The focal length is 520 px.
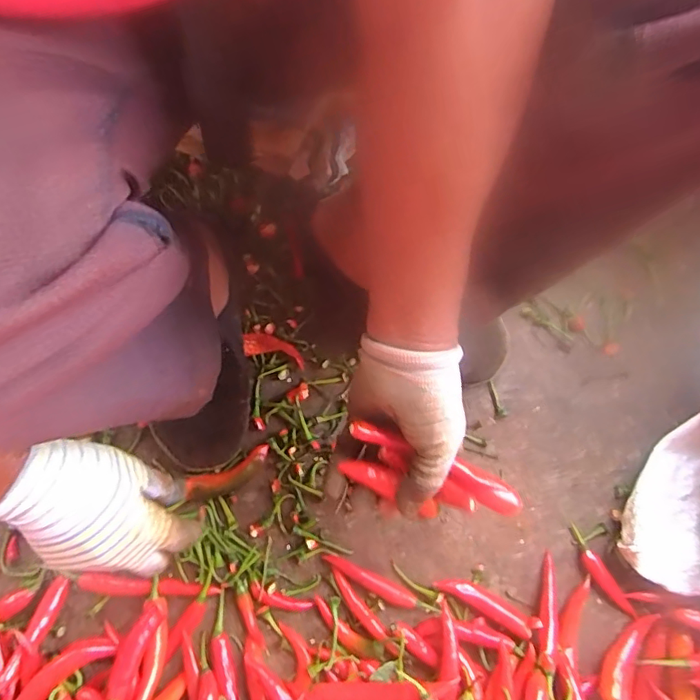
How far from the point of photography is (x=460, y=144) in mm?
246

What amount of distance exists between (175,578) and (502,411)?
0.36 metres

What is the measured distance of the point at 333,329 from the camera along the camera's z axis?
21.69 inches

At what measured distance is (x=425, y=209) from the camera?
27.3 centimetres

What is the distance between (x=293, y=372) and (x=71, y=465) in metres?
0.24

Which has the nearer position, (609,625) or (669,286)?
(609,625)

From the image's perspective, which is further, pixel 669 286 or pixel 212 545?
pixel 669 286

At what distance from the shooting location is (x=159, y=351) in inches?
14.36

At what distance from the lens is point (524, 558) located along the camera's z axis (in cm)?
50.9

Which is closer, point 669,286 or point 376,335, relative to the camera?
point 376,335

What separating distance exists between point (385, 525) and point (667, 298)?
15.45 inches

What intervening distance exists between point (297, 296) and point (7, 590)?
0.39m

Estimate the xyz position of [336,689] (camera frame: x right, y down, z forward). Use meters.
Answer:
(-0.011, 0.286, 0.438)

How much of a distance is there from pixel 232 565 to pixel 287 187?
0.38 metres

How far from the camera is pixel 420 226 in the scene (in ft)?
0.92

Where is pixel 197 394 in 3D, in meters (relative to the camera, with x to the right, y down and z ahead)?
(-0.119, 0.035, 0.407)

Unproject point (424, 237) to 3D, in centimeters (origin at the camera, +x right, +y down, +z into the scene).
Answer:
(4.0, -6.1, 28.3)

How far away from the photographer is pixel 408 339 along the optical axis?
334mm

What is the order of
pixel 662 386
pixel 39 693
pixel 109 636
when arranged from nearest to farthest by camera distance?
pixel 39 693 < pixel 109 636 < pixel 662 386

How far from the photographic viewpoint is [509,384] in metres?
0.55

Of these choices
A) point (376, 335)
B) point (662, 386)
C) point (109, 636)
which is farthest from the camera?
point (662, 386)

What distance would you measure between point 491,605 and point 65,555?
0.37m

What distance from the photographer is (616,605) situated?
496 millimetres
